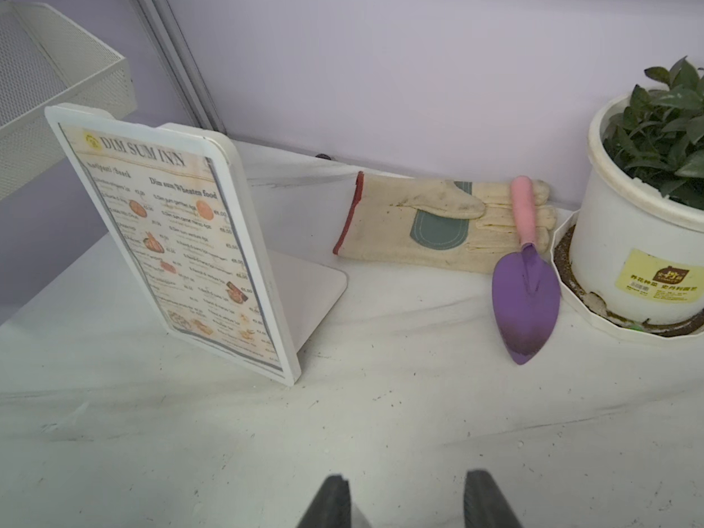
Input: The purple trowel sits toward which compass direction, east or west, if this photo was taken with the camera level and looking south?
Output: West.
Input: If I poke the purple trowel on its right side, will it slide toward the centre of the photo?
Output: Yes.
